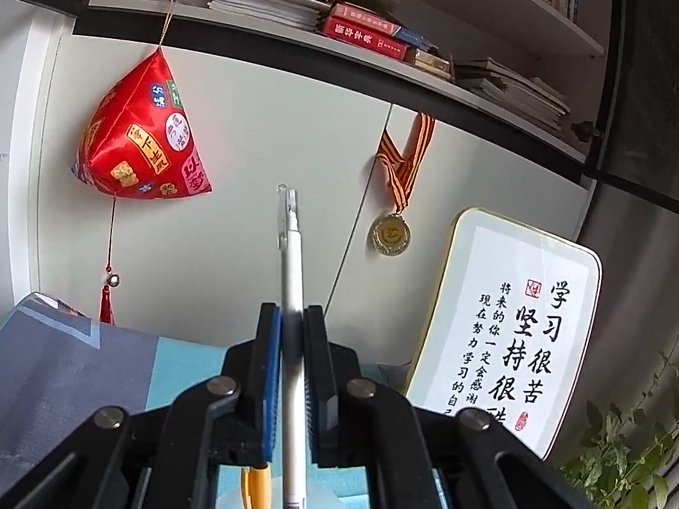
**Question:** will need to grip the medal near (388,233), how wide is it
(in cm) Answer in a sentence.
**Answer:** It's about 6.5 cm across.

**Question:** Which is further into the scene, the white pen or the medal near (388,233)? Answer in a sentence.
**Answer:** The farther one is the medal.

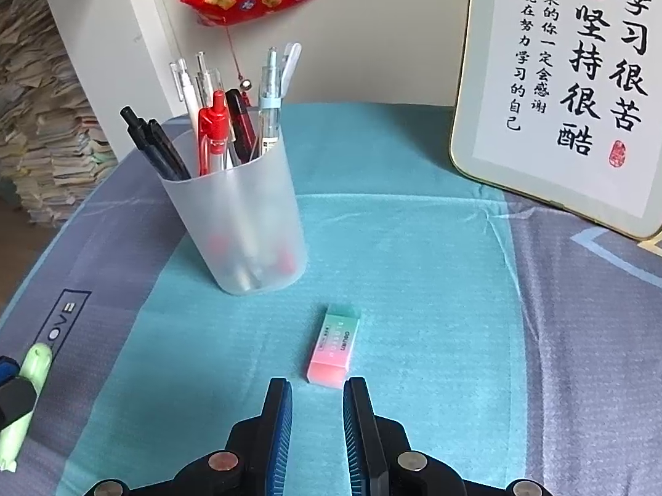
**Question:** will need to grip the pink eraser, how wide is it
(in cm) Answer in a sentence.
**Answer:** It's about 2.0 cm across.

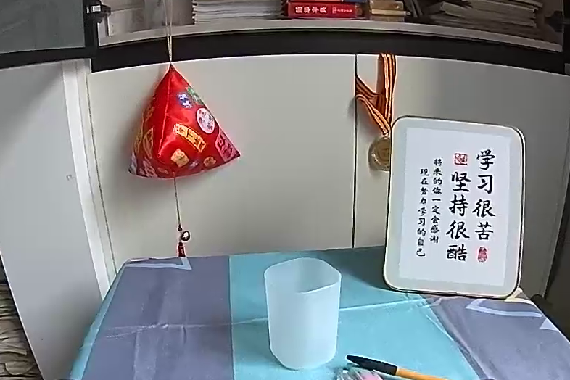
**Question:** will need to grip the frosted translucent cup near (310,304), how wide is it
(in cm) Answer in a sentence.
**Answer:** It's about 7.0 cm across.

